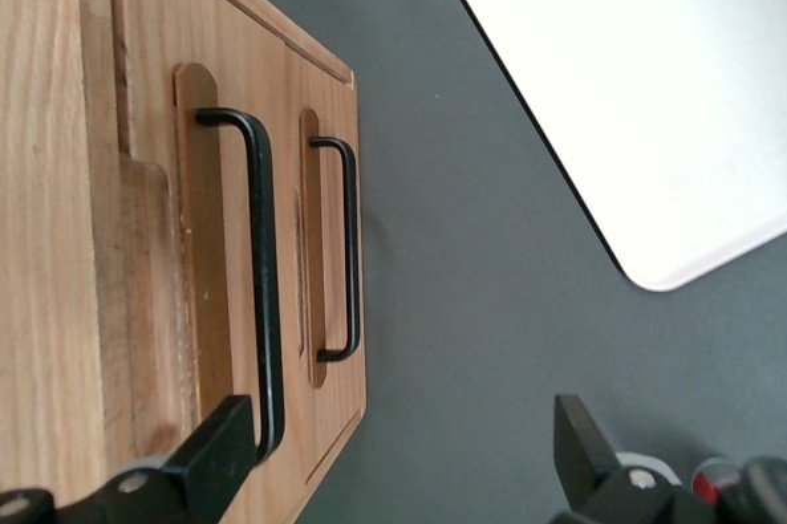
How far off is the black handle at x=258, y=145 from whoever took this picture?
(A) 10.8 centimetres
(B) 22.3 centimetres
B
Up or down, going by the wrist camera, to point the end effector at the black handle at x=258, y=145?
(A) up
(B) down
A
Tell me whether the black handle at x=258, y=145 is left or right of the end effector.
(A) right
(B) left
B
